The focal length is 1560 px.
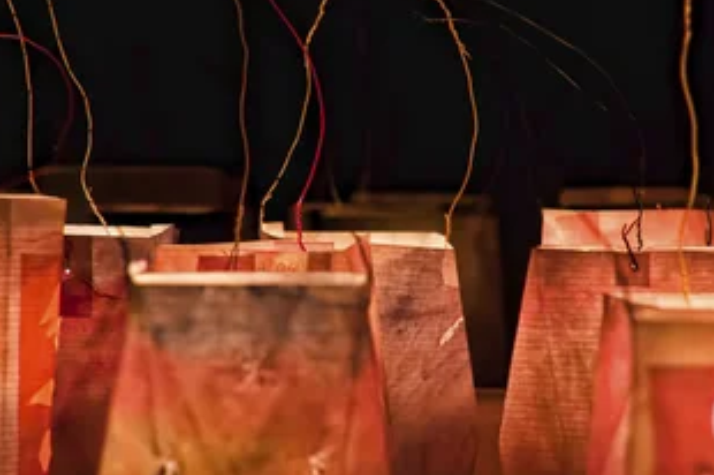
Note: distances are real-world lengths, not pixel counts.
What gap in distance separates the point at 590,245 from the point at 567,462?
1.18ft

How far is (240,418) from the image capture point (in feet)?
5.68

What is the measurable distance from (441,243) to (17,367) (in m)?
0.71

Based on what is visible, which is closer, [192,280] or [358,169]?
[192,280]

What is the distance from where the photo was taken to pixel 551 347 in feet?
7.52

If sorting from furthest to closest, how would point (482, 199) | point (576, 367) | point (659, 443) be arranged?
point (482, 199), point (576, 367), point (659, 443)

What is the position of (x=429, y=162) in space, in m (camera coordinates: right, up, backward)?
(0.19, 0.20, -4.13)

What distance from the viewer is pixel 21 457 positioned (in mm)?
2295

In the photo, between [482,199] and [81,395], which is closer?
[81,395]

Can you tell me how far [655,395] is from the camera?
5.53 ft

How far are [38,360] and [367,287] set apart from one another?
0.75 meters

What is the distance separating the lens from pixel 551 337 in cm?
229

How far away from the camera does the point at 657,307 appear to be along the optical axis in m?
1.76

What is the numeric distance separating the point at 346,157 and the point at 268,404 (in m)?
2.46

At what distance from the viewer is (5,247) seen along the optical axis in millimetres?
2249

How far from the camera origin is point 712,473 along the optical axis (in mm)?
1679

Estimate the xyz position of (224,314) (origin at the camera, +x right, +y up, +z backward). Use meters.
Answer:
(-0.15, -0.09, -1.73)

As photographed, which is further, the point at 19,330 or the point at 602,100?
the point at 602,100

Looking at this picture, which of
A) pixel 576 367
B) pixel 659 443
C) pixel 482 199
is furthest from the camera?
pixel 482 199

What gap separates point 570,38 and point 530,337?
1823 millimetres

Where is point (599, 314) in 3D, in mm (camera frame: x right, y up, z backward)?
(353, -112, -2266)

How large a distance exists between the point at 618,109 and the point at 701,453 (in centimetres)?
249

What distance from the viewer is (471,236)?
3.21 meters
